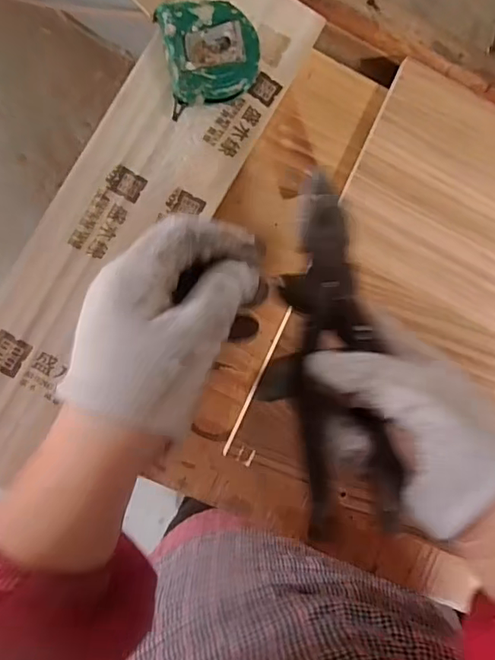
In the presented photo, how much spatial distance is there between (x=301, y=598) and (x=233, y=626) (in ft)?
0.185

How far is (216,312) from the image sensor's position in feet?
0.783

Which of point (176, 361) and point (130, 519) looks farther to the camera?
point (130, 519)

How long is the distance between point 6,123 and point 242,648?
1.052 metres

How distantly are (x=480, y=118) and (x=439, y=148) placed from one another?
0.036 m

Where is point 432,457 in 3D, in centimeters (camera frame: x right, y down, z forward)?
(8.6, 5.9, 24.5)

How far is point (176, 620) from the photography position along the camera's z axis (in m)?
0.460

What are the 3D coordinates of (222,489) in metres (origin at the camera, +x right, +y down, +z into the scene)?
(-0.017, 0.109, 0.363)

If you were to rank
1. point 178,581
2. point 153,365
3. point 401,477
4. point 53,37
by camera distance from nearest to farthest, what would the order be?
point 153,365, point 401,477, point 178,581, point 53,37

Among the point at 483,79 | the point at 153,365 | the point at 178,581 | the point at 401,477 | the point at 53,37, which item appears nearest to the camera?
the point at 153,365

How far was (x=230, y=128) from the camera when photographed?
33.7cm

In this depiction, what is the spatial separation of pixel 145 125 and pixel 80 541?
0.796 feet

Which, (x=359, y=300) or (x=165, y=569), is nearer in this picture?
(x=359, y=300)

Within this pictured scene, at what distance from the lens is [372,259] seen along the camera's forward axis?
362 millimetres

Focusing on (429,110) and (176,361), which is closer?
(176,361)

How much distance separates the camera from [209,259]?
254 mm

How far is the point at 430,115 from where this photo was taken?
361 mm

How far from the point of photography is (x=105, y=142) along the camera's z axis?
32.7 cm

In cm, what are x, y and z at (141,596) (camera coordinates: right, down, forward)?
(-5.2, 13.2, 26.6)

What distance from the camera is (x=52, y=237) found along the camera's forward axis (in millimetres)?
325

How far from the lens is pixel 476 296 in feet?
1.224

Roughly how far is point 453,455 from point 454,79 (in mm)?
262

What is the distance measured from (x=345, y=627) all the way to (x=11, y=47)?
1118 millimetres
